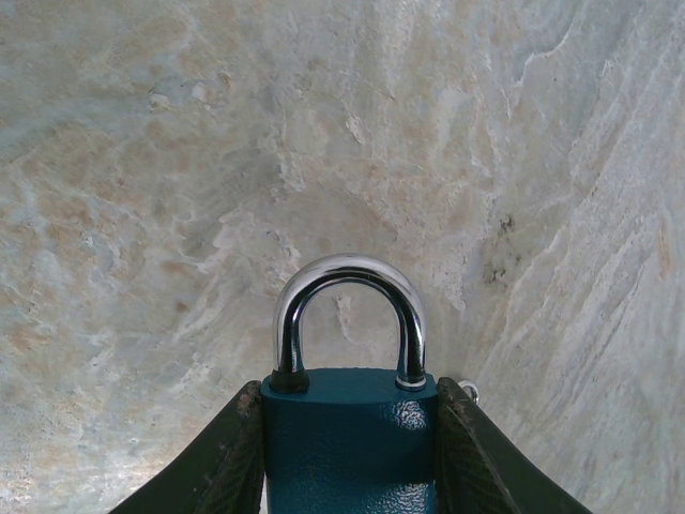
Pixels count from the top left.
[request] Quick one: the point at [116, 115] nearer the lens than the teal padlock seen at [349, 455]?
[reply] no
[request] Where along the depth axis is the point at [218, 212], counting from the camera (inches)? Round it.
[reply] The point at [218, 212] lies at roughly 7 inches from the camera.
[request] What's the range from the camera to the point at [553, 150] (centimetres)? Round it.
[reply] The point at [553, 150] is at a depth of 28 centimetres.
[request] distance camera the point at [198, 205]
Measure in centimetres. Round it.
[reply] Looking through the camera, the point at [198, 205] is about 18 centimetres away.
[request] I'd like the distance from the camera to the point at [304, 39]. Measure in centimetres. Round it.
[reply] Seen from the camera, the point at [304, 39] lies at a depth of 19 centimetres.
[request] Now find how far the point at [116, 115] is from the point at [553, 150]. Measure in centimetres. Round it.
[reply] Going straight from the point at [553, 150] to the point at [116, 115] covers 26 centimetres.
